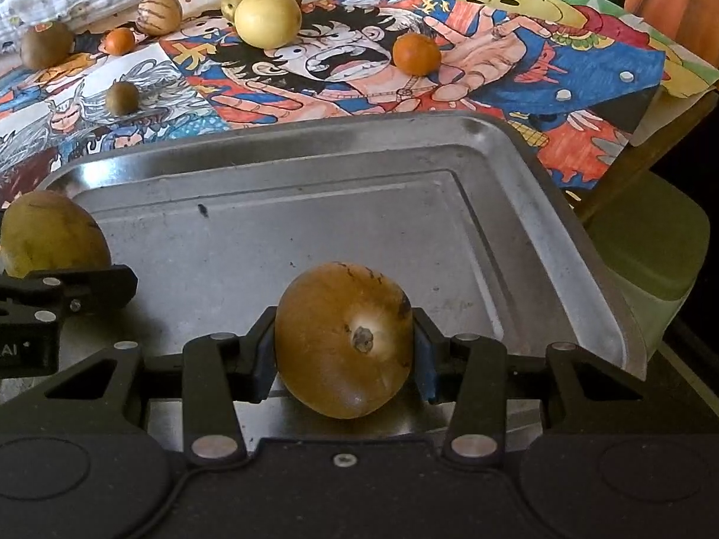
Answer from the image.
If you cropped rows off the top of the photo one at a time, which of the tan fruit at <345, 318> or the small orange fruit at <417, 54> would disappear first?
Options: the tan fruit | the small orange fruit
the small orange fruit
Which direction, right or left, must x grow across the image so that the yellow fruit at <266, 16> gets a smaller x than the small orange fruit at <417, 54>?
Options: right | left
right
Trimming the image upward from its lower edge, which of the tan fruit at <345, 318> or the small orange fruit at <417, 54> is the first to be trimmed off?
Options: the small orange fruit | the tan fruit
the tan fruit
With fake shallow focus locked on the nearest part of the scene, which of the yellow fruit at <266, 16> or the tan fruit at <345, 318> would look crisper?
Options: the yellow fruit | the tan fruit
the tan fruit
